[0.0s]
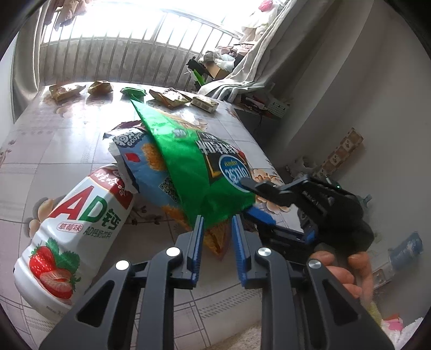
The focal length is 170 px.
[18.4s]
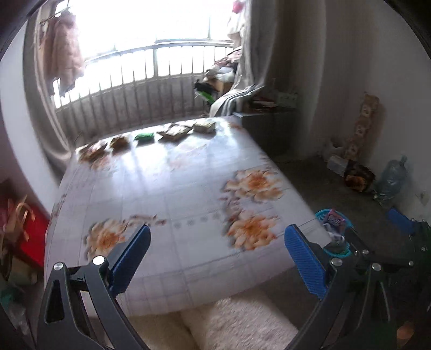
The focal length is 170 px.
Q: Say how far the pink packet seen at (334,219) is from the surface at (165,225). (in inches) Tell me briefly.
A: Around 28.6 inches.
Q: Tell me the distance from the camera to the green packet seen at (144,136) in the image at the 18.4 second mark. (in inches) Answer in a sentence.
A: The depth is 20.4 inches.
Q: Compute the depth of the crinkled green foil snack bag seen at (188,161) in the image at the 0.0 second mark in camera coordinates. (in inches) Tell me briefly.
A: 6.3 inches.
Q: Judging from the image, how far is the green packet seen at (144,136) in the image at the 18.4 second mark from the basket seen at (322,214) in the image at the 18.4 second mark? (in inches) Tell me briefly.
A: About 31.6 inches apart.
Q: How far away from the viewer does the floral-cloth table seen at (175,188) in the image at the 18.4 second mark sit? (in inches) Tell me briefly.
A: Roughly 13.7 inches from the viewpoint.
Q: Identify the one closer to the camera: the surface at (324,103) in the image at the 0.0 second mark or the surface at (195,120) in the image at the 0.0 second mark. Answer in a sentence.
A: That's the surface at (195,120) in the image at the 0.0 second mark.
